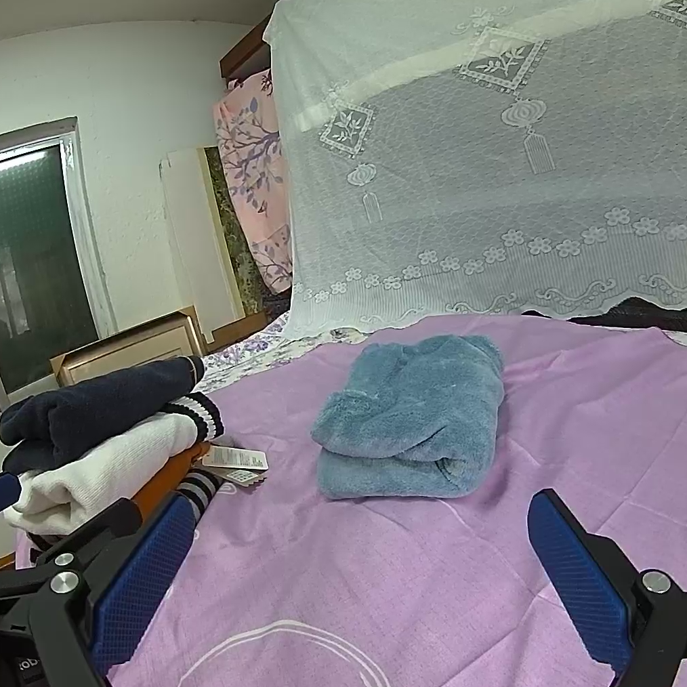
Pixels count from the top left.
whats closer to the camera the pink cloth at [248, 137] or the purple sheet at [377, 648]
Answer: Pretty sure it's the purple sheet.
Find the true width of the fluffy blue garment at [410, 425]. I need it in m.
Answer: Something like 0.168 m.
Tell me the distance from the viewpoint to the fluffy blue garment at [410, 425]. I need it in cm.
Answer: Roughly 36.3 cm from the viewpoint.
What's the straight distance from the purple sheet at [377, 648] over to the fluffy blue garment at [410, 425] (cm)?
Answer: Estimated: 19.1 cm.
